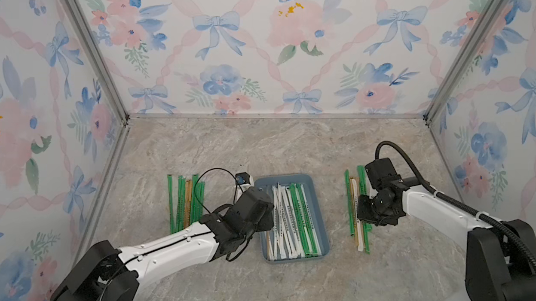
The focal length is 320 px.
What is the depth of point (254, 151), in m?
1.133
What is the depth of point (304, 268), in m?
0.876
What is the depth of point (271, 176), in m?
1.063
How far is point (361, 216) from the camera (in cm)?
83.7
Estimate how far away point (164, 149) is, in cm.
113.9
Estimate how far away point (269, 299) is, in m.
0.827
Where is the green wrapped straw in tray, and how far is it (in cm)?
(297, 195), 100.5 cm
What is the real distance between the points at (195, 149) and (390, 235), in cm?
69.0
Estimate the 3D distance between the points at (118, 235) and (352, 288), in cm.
66.8
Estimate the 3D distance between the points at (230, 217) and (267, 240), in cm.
28.6
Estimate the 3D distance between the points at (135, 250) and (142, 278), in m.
0.050
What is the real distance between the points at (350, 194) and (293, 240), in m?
0.249
